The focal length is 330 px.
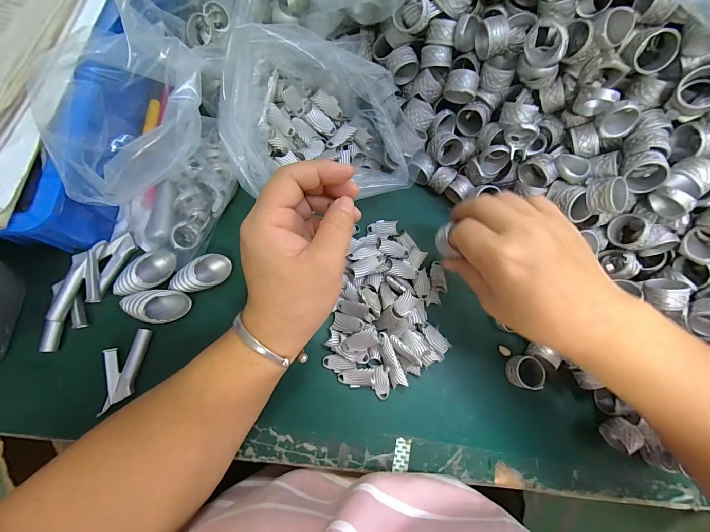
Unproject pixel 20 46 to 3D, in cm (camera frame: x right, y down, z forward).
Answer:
(-20.1, -13.2, 19.6)

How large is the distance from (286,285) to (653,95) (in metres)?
0.305

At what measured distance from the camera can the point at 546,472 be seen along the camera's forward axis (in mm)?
279

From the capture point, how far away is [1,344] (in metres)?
0.238

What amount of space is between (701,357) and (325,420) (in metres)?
0.245

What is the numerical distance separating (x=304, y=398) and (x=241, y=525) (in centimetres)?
9.2

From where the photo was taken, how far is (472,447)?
0.907 feet

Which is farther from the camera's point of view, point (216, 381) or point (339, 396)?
point (339, 396)

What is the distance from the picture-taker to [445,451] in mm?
272

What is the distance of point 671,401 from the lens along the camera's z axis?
0.590 feet

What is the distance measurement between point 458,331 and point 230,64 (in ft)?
0.905

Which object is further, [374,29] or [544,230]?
[374,29]

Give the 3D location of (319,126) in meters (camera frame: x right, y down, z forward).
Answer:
(-0.031, -0.120, 0.282)

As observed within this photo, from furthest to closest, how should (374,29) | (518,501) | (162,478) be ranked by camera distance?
(518,501)
(374,29)
(162,478)

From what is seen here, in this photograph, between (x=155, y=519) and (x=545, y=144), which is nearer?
(x=155, y=519)

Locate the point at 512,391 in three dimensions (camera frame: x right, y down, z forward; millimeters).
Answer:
(141, 113, 293)

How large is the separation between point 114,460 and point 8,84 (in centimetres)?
22.3

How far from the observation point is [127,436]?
190 mm

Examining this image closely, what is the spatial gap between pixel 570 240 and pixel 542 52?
16.4 centimetres

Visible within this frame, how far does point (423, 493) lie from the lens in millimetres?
235

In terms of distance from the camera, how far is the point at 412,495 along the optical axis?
23.0 centimetres

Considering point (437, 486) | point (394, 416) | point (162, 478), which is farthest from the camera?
point (394, 416)

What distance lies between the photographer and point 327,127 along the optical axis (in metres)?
0.284
